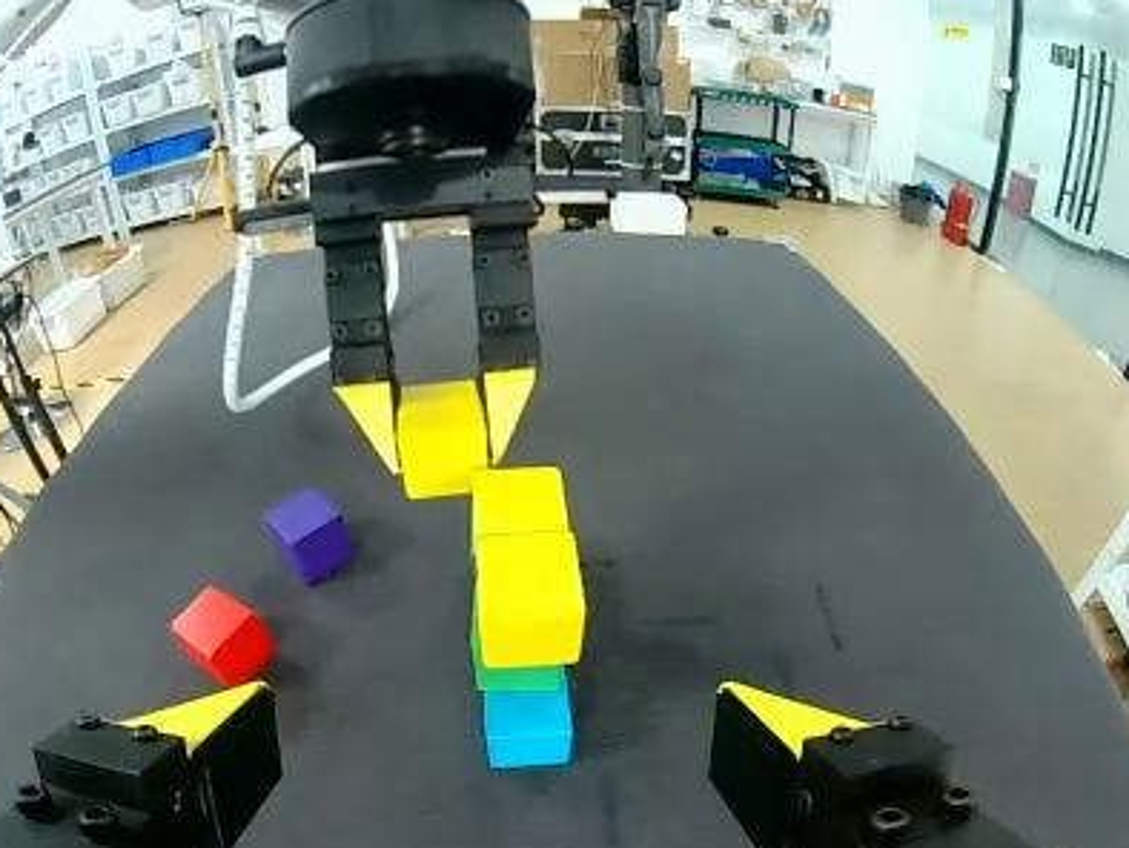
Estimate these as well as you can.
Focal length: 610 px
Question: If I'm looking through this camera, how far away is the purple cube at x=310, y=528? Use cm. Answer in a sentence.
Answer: The purple cube at x=310, y=528 sits about 27.4cm away.

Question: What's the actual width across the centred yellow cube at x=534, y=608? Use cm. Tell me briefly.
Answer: Approximately 3.0cm.

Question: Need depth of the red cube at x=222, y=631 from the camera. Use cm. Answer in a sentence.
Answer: The camera is 22.9cm from the red cube at x=222, y=631.

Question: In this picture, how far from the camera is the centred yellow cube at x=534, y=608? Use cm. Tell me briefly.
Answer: 16.7cm.

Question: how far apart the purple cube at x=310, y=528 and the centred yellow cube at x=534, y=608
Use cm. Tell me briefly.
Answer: ~14.9cm

